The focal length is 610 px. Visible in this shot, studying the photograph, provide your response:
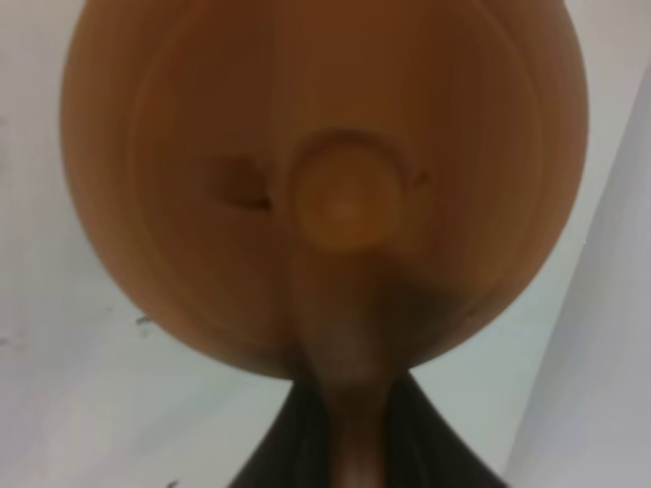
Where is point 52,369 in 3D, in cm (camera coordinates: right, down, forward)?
(-8.2, 3.7, 18.7)

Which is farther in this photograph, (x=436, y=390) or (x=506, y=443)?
(x=506, y=443)

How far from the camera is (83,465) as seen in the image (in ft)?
0.70

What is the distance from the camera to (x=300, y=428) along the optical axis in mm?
94

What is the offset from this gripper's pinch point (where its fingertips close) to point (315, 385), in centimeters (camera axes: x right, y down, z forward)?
(-0.6, -0.6, -1.0)

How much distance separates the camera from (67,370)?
192 millimetres

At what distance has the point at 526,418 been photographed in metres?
0.50

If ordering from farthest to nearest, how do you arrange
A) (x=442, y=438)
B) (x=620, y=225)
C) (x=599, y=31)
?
(x=620, y=225), (x=599, y=31), (x=442, y=438)

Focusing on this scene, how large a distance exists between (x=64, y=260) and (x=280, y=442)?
0.11 meters

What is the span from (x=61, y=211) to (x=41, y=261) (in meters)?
0.01

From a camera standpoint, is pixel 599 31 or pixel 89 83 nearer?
pixel 89 83

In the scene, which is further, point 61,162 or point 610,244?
point 610,244

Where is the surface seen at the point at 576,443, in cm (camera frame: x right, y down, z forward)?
(19.2, 14.9, 47.1)

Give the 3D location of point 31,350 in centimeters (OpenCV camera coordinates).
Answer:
(-8.5, 3.0, 17.9)

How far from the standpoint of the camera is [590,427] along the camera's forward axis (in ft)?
1.51

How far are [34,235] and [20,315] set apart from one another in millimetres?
25

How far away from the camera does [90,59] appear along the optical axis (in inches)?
6.05

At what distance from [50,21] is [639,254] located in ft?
1.33

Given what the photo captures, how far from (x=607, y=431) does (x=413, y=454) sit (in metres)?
0.43

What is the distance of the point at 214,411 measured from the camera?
250mm

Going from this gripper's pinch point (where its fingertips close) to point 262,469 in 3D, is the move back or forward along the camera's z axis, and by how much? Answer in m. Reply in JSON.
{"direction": "back", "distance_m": 0.036}

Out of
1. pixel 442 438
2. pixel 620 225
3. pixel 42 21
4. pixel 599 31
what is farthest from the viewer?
pixel 620 225

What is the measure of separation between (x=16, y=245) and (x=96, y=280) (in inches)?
1.05

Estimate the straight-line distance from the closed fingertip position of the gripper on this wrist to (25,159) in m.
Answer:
0.10

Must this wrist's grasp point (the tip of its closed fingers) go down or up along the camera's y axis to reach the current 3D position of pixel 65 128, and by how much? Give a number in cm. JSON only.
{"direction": "up", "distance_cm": 6.1}

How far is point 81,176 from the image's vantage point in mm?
163

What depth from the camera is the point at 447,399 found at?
1.319ft
